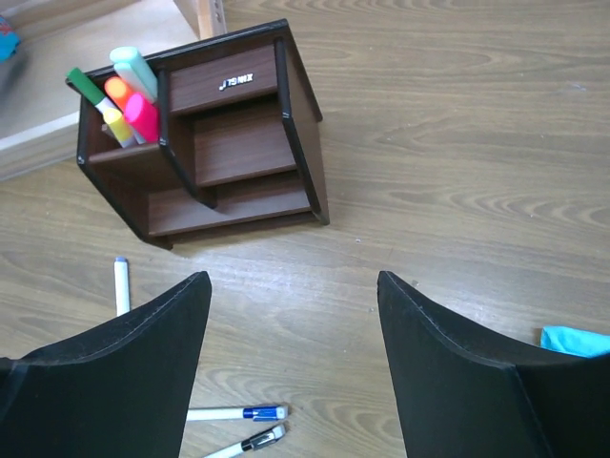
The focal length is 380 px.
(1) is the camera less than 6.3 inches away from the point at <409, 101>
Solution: no
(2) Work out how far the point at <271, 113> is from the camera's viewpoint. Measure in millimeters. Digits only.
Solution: 326
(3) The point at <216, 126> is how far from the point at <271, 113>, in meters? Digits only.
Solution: 0.052
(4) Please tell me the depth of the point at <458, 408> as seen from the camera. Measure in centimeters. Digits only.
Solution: 7.0
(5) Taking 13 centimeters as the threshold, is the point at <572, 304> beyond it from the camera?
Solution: yes
